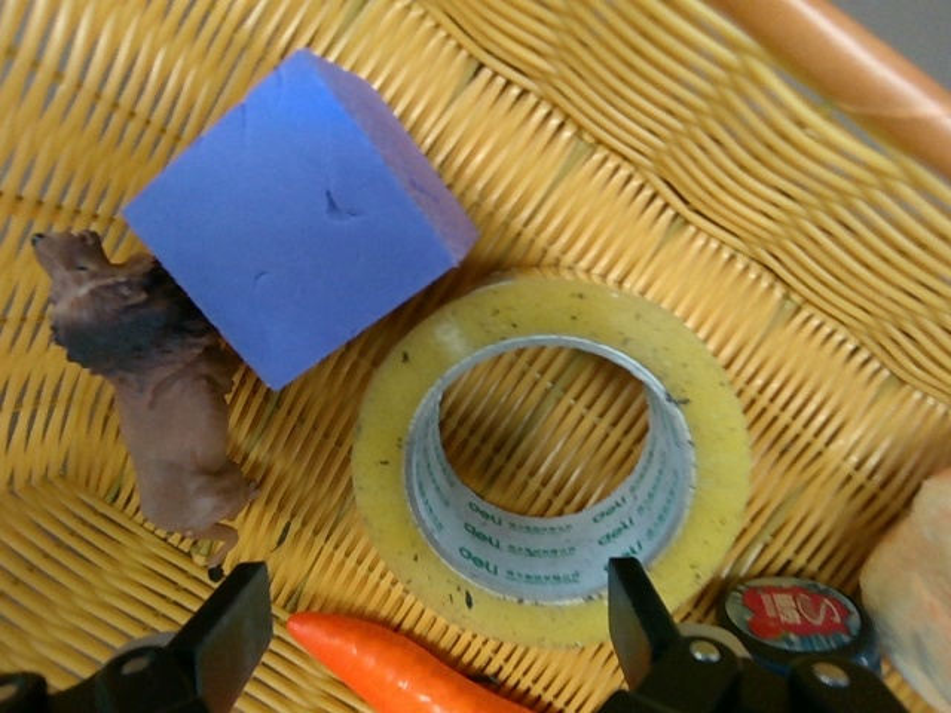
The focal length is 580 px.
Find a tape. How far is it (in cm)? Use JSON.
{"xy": [510, 575], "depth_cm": 18.1}
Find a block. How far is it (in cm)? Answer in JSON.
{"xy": [305, 216], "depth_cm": 13.4}
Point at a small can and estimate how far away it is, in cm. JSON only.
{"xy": [783, 617], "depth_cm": 19.1}
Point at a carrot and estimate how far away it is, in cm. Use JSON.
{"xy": [391, 672], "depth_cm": 21.2}
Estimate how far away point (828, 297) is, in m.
0.181
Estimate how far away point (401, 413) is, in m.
0.157
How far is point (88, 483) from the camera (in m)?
0.223
